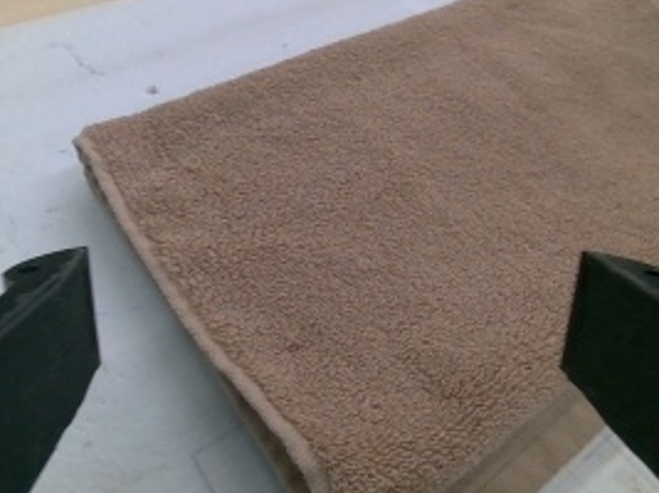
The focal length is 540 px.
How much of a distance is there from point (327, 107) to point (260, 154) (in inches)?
1.69

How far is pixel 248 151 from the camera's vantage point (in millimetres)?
215

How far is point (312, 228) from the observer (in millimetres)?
196

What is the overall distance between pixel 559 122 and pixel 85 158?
21.0cm

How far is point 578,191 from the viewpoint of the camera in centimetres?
23.0

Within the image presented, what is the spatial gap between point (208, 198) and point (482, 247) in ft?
0.34

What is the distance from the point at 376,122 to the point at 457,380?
0.402 feet

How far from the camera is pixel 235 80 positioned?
0.779ft

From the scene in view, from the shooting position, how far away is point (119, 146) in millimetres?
202

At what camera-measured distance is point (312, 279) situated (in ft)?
0.60

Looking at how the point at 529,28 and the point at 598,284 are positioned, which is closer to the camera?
the point at 598,284

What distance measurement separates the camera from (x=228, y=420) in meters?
0.17

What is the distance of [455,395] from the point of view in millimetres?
157

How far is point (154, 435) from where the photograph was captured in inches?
6.45

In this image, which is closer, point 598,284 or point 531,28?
point 598,284

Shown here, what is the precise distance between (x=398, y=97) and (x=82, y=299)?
0.20m

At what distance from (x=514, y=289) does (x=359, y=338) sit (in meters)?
0.06

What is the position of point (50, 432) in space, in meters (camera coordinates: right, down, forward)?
(-0.041, 0.027, 0.075)

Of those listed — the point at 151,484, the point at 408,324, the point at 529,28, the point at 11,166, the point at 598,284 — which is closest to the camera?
the point at 598,284

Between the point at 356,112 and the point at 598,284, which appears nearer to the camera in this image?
the point at 598,284

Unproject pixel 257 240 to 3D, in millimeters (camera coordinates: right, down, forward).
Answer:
(-26, -2, 188)

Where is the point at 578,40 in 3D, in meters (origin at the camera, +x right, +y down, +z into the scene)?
(0.136, -0.113, 0.307)

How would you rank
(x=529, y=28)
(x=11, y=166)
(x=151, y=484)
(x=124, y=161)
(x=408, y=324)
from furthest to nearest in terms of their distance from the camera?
(x=529, y=28)
(x=11, y=166)
(x=124, y=161)
(x=408, y=324)
(x=151, y=484)
